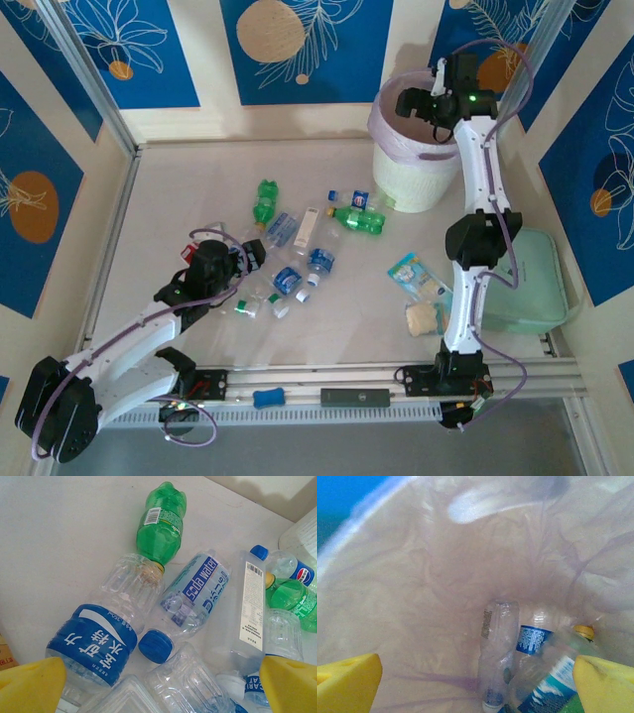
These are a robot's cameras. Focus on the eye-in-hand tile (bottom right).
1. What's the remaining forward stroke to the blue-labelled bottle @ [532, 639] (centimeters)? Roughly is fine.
15
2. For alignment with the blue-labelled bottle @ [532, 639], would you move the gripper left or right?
right
